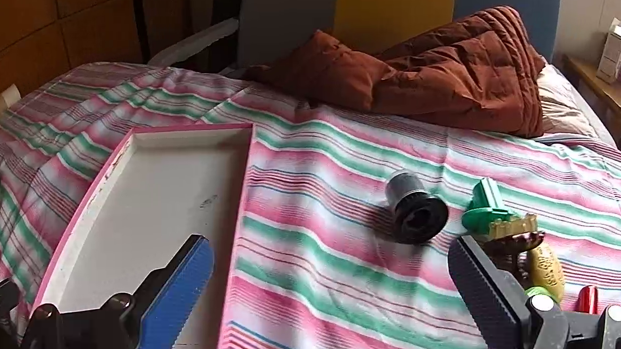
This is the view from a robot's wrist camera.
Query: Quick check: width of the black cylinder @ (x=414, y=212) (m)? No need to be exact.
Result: Close to 0.05 m.
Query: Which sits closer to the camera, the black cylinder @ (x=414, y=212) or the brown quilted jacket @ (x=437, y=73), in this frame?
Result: I'd say the black cylinder.
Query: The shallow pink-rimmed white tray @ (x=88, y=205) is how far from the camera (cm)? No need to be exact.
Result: Roughly 26 cm from the viewpoint.
